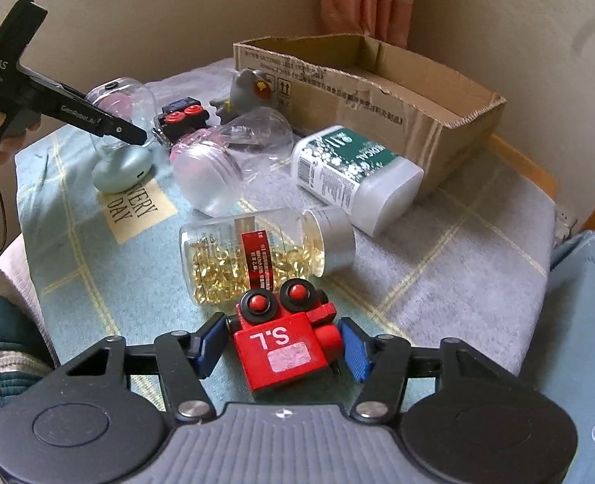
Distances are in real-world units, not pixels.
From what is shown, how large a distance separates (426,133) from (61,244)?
289 millimetres

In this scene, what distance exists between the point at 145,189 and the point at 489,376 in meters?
0.256

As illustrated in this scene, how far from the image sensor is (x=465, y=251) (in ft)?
0.701

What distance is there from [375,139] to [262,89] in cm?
11.0

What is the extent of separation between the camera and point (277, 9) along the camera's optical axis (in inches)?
24.33

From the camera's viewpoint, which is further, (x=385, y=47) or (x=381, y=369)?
(x=385, y=47)

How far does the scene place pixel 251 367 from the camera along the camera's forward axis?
4.20 inches

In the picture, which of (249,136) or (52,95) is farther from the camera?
(249,136)

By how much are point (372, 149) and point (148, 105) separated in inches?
8.55

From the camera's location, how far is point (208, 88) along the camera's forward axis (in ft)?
1.185

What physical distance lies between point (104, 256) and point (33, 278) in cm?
6.8

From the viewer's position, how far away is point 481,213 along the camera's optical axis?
0.809 ft

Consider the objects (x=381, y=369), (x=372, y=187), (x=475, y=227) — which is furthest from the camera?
(x=475, y=227)

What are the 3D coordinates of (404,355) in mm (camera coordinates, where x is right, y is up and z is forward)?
(32, -33, 81)

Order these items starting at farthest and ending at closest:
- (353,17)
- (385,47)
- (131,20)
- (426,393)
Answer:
(353,17) → (131,20) → (385,47) → (426,393)

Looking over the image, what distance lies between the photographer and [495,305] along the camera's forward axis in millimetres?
183

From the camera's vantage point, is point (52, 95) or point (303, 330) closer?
point (303, 330)

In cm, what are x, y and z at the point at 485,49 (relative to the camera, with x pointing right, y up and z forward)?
(56.1, 56.9, 62.5)

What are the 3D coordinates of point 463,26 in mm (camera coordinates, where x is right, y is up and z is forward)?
(508, 649, 635)

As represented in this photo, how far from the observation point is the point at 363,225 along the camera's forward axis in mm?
202

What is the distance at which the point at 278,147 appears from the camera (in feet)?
0.824

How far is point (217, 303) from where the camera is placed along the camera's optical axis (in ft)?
0.547

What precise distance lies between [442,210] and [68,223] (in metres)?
0.318
